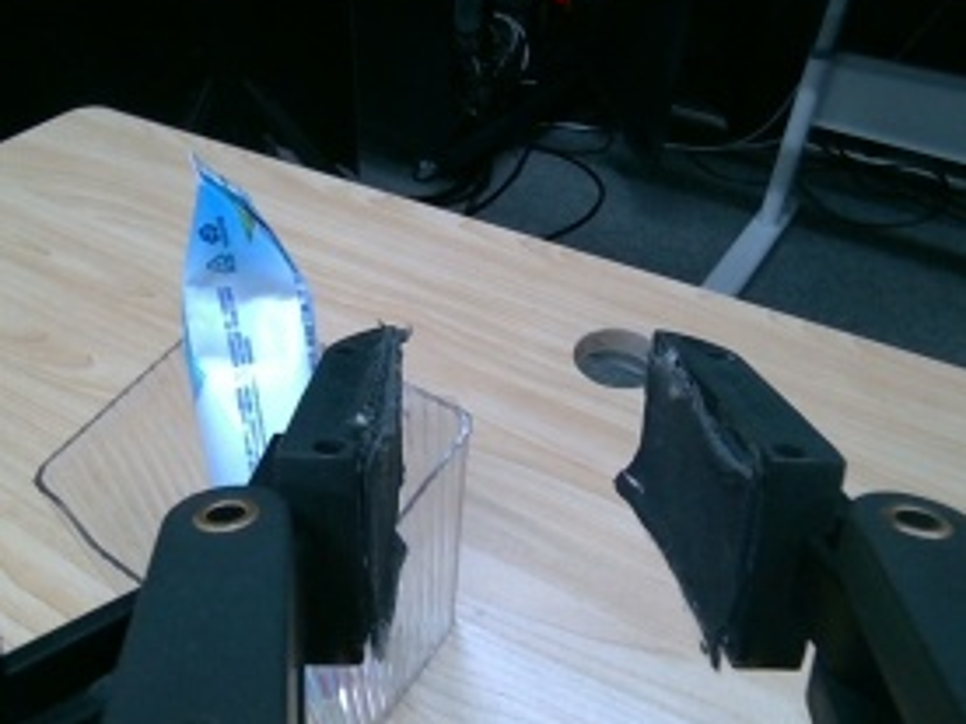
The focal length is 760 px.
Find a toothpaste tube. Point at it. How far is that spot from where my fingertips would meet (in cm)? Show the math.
Where the fingertips would meet: at (520, 411), depth ≈ 11.2 cm
Toothpaste tube: at (246, 302), depth ≈ 24.6 cm
Ahead = object depth - fingertip depth = 24.6 - 11.2 = 13.4 cm
Right of the fingertips ≈ -7.8 cm
Down from the fingertips ≈ -2.7 cm
Distance = √(ahead² + right² + down²) = √(13.4² + (-7.8)² + (-2.7)²) = 15.7 cm
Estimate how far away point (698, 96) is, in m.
1.93
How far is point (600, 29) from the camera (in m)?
1.69
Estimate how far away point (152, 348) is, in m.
0.44
